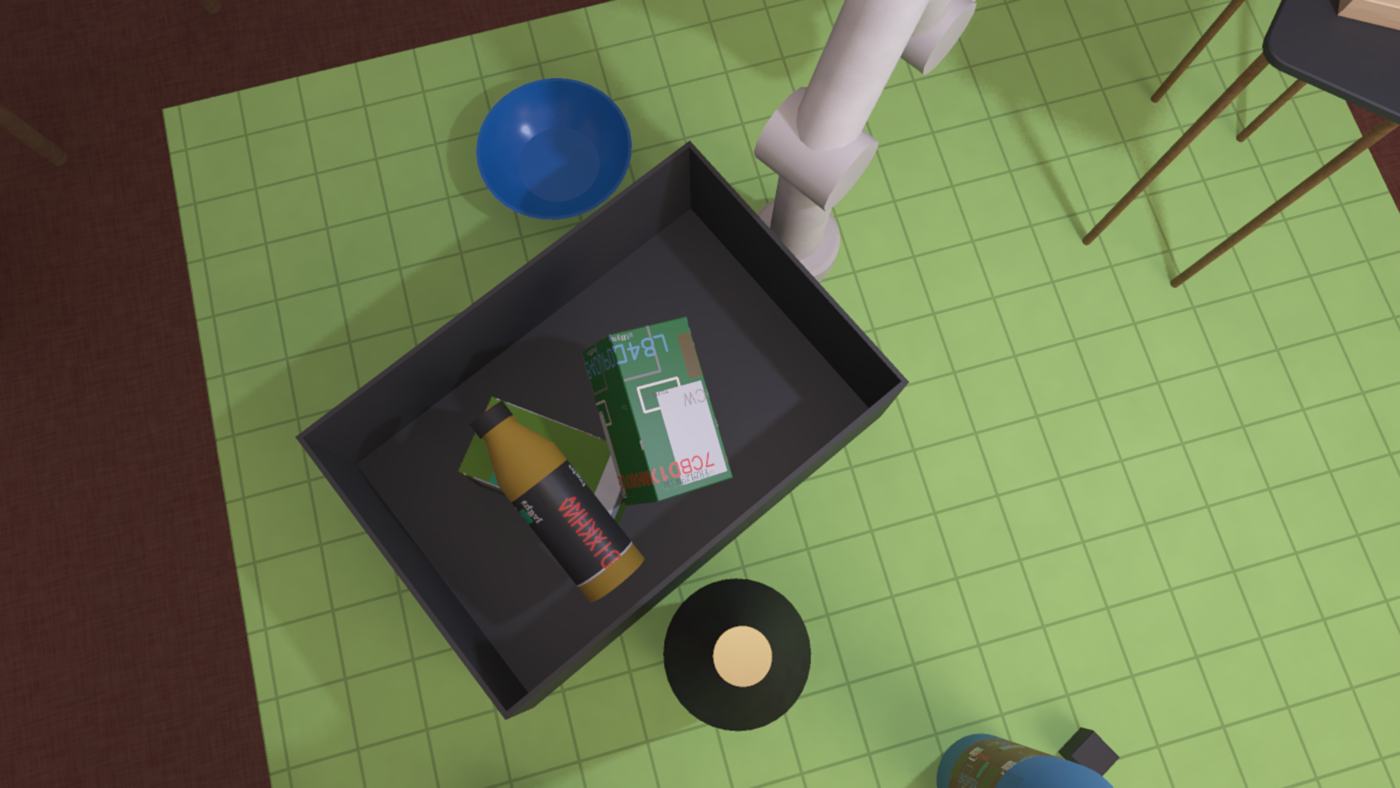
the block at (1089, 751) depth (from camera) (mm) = 762
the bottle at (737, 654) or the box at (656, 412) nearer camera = bottle
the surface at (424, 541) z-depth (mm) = 826
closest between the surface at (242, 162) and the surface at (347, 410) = surface at (347, 410)
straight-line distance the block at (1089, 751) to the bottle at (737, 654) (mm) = 408
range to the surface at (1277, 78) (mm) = 932
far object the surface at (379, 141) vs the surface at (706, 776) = surface at (379, 141)
